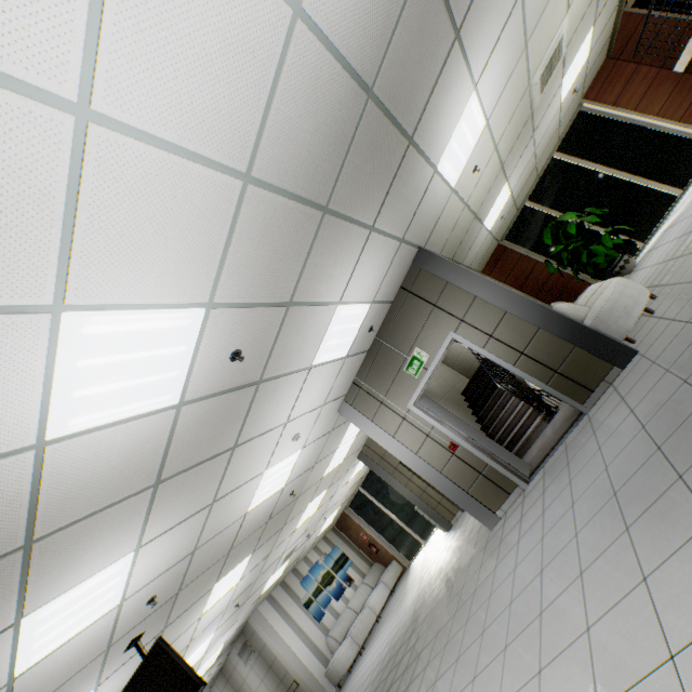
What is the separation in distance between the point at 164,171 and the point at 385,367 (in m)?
4.82

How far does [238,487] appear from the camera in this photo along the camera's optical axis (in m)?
5.08

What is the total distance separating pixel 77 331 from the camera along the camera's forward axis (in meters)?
2.05

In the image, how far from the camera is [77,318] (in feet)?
6.61

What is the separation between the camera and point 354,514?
14742 millimetres

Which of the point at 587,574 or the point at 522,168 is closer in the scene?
the point at 587,574

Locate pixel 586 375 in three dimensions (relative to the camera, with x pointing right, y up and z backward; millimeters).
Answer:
(3300, -408, -4746)

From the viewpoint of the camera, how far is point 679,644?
5.03 feet

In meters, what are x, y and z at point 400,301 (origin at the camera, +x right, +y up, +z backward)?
(0.94, 0.77, -5.95)

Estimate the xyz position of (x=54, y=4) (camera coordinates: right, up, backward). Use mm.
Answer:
(-1124, 1316, -1335)

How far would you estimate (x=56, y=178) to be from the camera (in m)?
1.61

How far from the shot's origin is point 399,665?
5691 mm

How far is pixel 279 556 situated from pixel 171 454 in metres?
8.00

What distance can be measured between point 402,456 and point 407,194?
435 centimetres

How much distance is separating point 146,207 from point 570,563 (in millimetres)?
3983

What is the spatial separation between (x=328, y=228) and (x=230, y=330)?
139 centimetres

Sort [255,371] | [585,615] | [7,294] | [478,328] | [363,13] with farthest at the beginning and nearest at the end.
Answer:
[478,328], [255,371], [363,13], [585,615], [7,294]

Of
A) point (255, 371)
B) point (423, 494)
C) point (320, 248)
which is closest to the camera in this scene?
point (320, 248)

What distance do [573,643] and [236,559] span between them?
20.5 ft

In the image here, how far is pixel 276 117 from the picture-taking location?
7.70ft

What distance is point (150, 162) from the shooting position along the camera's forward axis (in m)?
1.89

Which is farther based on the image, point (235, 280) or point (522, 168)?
point (522, 168)

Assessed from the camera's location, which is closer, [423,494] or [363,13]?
[363,13]
